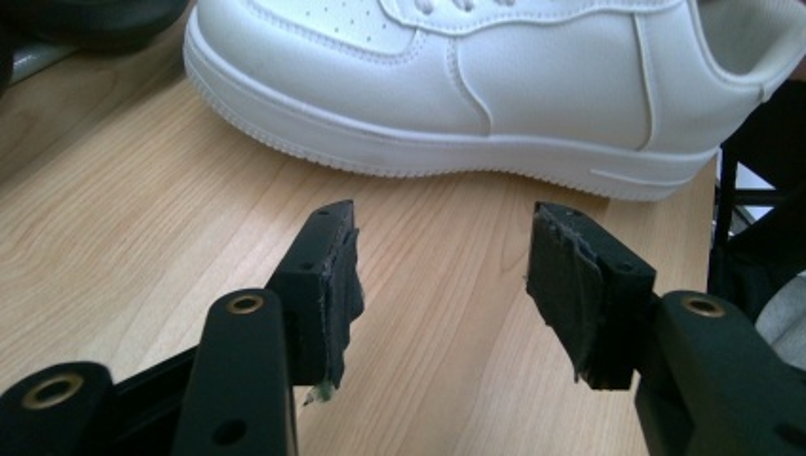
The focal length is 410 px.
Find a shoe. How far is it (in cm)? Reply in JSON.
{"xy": [582, 94], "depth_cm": 18.2}
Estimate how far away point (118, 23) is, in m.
0.177
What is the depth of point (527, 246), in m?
0.233
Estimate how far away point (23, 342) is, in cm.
14.3
